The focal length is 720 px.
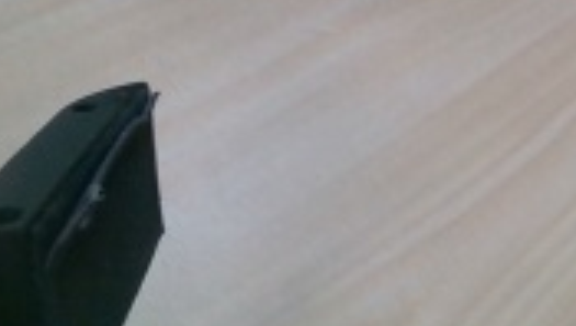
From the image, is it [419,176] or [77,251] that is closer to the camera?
[77,251]

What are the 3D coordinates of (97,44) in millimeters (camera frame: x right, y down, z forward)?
(-51, -32, 192)

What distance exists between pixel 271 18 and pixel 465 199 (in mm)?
75

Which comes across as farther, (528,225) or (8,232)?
(528,225)

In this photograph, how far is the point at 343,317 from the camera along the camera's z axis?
0.567ft

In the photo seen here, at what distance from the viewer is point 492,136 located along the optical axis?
8.01 inches

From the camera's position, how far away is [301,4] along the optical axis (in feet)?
0.693

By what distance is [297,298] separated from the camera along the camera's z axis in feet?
0.567

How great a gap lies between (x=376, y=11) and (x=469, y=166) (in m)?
0.056

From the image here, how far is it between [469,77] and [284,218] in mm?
74

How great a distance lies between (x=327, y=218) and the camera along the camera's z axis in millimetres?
183

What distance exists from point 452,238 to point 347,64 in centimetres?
5.7

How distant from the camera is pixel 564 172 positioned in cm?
20.3

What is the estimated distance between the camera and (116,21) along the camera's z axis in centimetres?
19.6

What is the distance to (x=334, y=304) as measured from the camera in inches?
6.84

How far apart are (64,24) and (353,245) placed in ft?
0.316

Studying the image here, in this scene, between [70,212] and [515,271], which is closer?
[70,212]

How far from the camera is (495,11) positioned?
0.740ft

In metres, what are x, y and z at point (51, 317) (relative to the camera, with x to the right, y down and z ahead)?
(-0.022, 0.014, 0.071)

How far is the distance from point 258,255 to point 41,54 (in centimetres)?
7.7

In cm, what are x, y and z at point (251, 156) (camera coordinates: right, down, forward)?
(-0.9, -0.2, 18.6)
